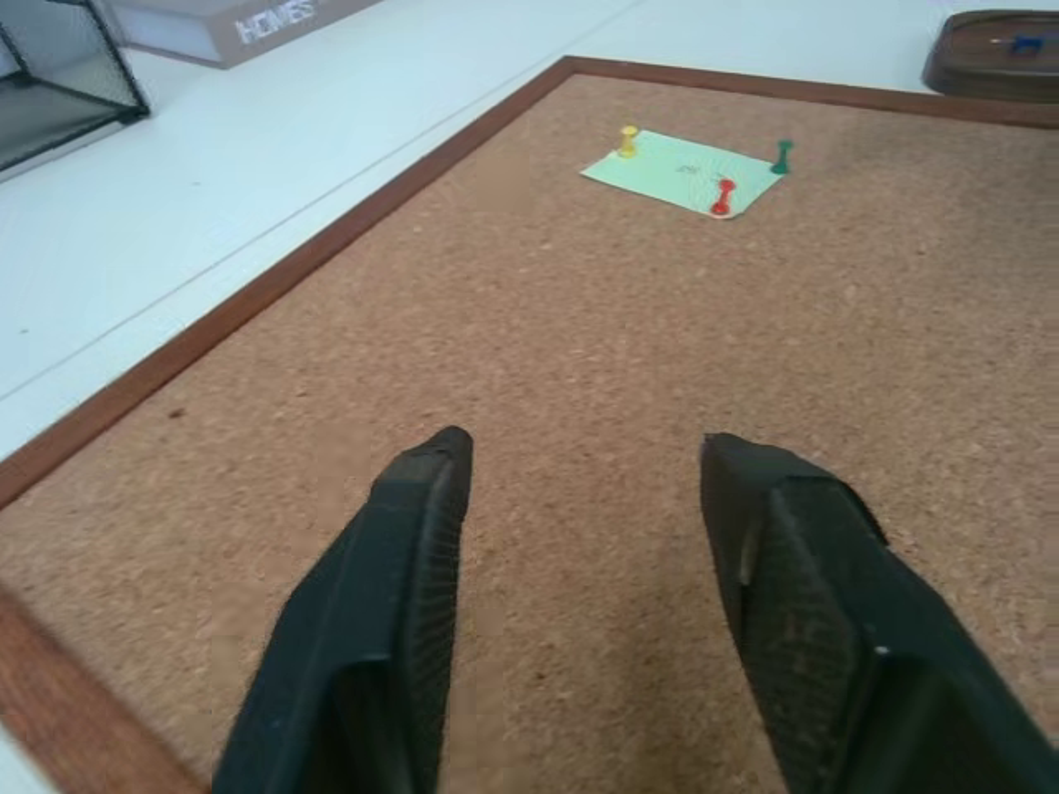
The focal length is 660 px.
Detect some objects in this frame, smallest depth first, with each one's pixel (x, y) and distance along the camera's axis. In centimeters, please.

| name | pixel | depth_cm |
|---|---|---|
| cork board | [877, 316] | 20.4 |
| green paper note | [685, 174] | 28.1 |
| yellow push pin | [627, 149] | 30.0 |
| brown plastic case | [993, 53] | 33.1 |

